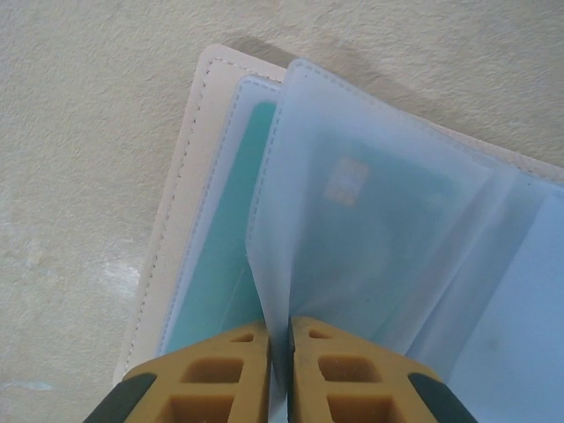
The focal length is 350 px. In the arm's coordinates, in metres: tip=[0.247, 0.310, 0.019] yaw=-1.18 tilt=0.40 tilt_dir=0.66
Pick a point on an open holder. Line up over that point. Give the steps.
Open holder: at (198, 142)
Where the gripper would land: (282, 334)
Gap right in the picture ~ -0.024 m
Gap up in the picture ~ 0.052 m
Picture right, in the arm's axes = (cos(yaw), sin(yaw)) = (cos(-1.18), sin(-1.18)) = (0.381, -0.925)
Picture up, in the arm's axes = (-sin(yaw), cos(yaw)) = (0.925, 0.381)
Move = gap right * picture right + gap up * picture up = -0.024 * (0.381, -0.925) + 0.052 * (0.925, 0.381) = (0.039, 0.042) m
Target = tip + move = (0.247, 0.310) + (0.039, 0.042) = (0.286, 0.352) m
Distance to move = sqrt(0.039**2 + 0.042**2) = 0.057 m
Lined up before moving (within 0.02 m)? 0.057 >= 0.02, so no
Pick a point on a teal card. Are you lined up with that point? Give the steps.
Teal card: at (231, 239)
Where the gripper would land: (282, 334)
Gap right in the picture ~ -0.014 m
Gap up in the picture ~ 0.025 m
Picture right, in the arm's axes = (cos(yaw), sin(yaw)) = (cos(-1.18), sin(-1.18)) = (0.381, -0.925)
Picture up, in the arm's axes = (-sin(yaw), cos(yaw)) = (0.925, 0.381)
Move = gap right * picture right + gap up * picture up = -0.014 * (0.381, -0.925) + 0.025 * (0.925, 0.381) = (0.018, 0.022) m
Target = tip + move = (0.247, 0.310) + (0.018, 0.022) = (0.265, 0.332) m
Distance to move = sqrt(0.018**2 + 0.022**2) = 0.028 m
Lined up (within 0.02 m)? 0.028 >= 0.02, so no
